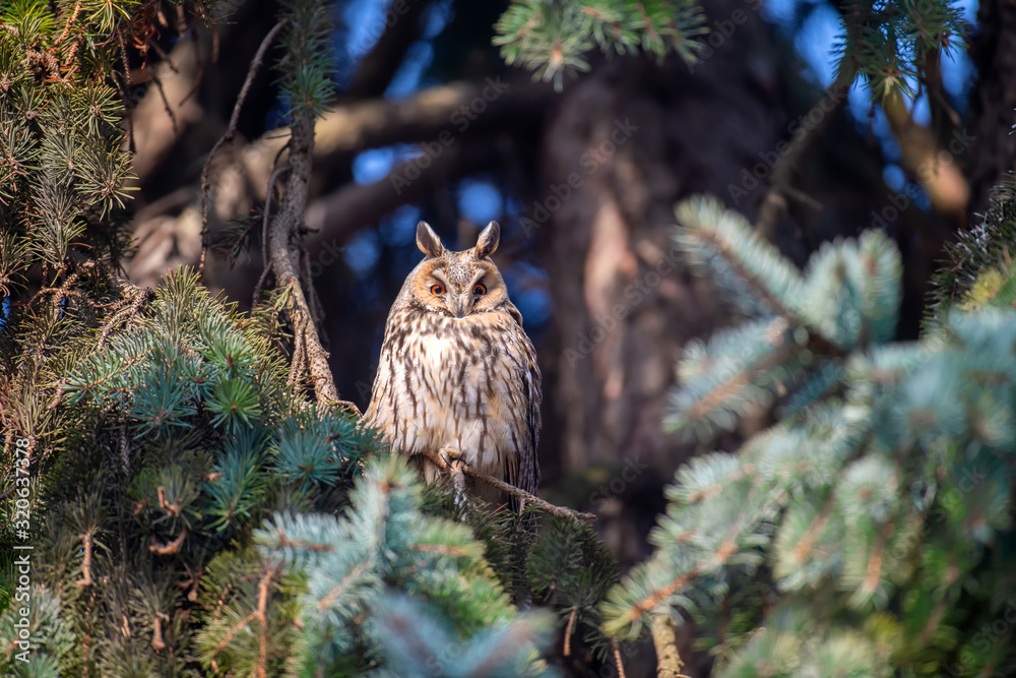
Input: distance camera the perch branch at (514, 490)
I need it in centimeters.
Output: 116.0 cm
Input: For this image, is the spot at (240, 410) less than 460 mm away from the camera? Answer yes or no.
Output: no
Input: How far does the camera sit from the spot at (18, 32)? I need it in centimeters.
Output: 114.1 cm
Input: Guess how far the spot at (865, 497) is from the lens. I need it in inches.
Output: 30.0 in
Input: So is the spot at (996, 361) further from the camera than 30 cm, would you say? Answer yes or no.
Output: yes
